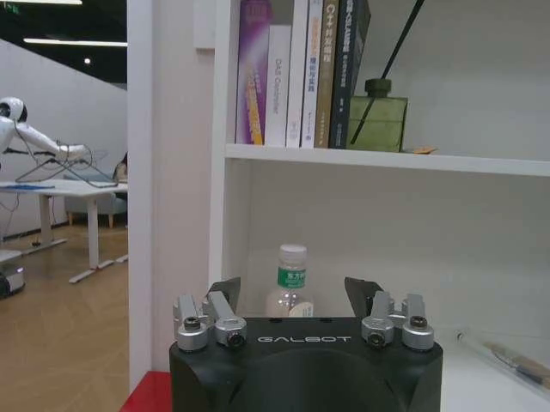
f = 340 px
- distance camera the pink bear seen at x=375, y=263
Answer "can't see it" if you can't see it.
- can't see it
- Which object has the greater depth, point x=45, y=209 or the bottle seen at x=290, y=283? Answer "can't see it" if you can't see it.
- Point x=45, y=209.
